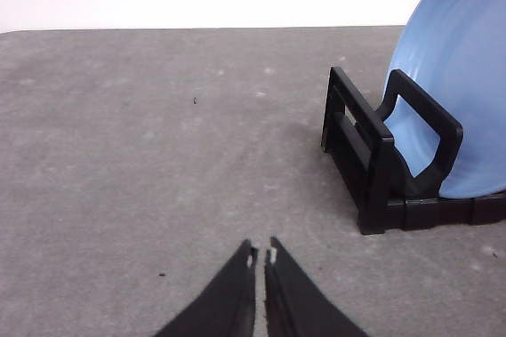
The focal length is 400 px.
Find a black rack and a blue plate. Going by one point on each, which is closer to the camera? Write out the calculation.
Black rack: at (394, 199), depth ≈ 28.5 cm
Blue plate: at (465, 47), depth ≈ 33.3 cm
Depths: 28.5 < 33.3
Closer to the camera: black rack
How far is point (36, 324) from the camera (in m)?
0.23
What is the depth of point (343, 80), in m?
0.32
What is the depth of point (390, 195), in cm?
28.9
